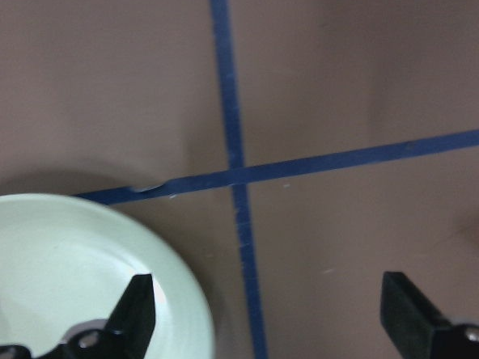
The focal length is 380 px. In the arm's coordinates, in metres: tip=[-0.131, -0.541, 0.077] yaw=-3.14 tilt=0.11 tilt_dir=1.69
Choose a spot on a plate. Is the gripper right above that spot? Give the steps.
Plate: at (57, 258)
Spot straight below the gripper: (259, 214)
Error right in the picture: about -0.124 m
Error up in the picture: about -0.024 m
Picture right, in the arm's axes = (cos(yaw), sin(yaw)) = (cos(-3.14), sin(-3.14)) = (-1.000, -0.002)
Picture up, in the arm's axes = (-sin(yaw), cos(yaw)) = (0.002, -1.000)
Move = error right * picture right + error up * picture up = -0.124 * (-1.000, -0.002) + (-0.024) * (0.002, -1.000) = (0.124, 0.024) m
New position = tip + move = (-0.131, -0.541) + (0.124, 0.024) = (-0.007, -0.517) m
Length of the move = sqrt(0.124^2 + 0.024^2) = 0.126 m
Lined up (within 0.02 m)? 0.126 >= 0.02, so no
